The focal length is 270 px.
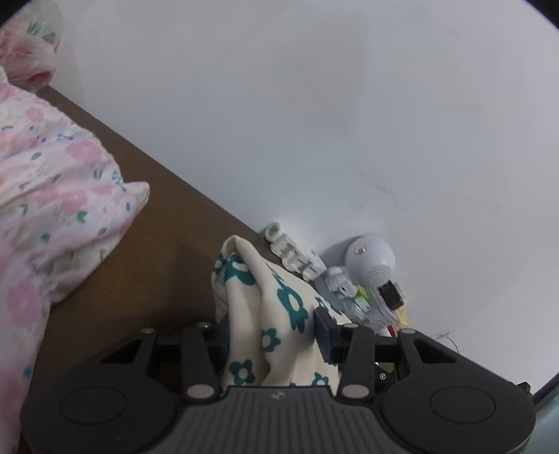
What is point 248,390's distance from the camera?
0.057 m

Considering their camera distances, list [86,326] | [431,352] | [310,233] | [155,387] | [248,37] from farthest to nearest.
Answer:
[310,233] → [248,37] → [86,326] → [431,352] → [155,387]

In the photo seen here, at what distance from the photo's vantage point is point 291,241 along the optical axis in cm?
36.3

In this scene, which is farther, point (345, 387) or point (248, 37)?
point (248, 37)

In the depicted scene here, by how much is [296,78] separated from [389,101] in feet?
0.380

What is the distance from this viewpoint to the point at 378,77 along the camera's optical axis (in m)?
0.252

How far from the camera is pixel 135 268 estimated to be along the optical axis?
0.155 meters

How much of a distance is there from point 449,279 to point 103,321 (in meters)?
0.639

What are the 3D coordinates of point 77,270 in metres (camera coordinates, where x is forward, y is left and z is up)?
(0.099, 0.097, -0.018)

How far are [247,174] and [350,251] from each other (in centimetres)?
21.0

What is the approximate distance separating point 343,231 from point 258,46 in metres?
0.273

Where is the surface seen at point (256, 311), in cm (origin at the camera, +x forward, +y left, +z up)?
(12.6, 1.2, -4.2)

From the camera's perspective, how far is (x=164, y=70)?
0.682 ft

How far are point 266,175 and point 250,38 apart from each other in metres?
0.158

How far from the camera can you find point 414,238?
427 mm

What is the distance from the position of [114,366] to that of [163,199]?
0.638 feet

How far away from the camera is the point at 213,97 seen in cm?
23.8

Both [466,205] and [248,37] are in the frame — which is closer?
[248,37]

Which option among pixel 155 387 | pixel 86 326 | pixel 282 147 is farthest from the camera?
pixel 282 147

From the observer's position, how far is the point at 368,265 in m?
0.385

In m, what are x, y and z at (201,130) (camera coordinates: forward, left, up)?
(0.255, 0.081, 0.102)

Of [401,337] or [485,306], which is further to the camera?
[485,306]

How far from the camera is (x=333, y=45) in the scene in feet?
0.738
